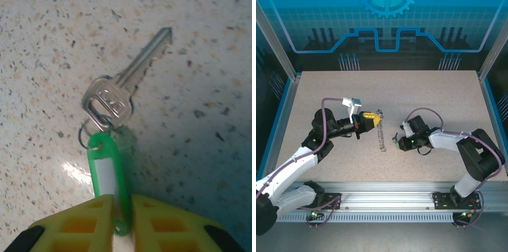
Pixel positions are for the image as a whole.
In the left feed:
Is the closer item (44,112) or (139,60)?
(139,60)

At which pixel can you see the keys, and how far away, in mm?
(124,89), 96 mm

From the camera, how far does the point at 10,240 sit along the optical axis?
0.420 ft

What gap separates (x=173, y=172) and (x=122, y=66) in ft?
0.17

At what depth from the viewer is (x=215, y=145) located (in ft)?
0.27

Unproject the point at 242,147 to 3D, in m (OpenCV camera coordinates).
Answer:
(0.044, 0.008, 0.079)

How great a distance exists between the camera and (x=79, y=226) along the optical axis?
0.07m

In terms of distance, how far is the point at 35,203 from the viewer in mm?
119

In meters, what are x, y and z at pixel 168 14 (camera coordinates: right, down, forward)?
(0.018, -0.047, 0.088)

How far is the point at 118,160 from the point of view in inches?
3.65

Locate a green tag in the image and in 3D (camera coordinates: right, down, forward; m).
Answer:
[104,170], at (-0.010, 0.021, 0.094)

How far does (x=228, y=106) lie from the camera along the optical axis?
8.0cm

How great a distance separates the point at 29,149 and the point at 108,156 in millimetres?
57

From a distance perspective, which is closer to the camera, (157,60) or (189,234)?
(189,234)

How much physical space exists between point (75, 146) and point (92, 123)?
0.02 m

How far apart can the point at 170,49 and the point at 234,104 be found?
34 millimetres

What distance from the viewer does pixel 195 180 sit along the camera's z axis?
0.09 m

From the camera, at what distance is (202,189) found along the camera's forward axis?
85 mm
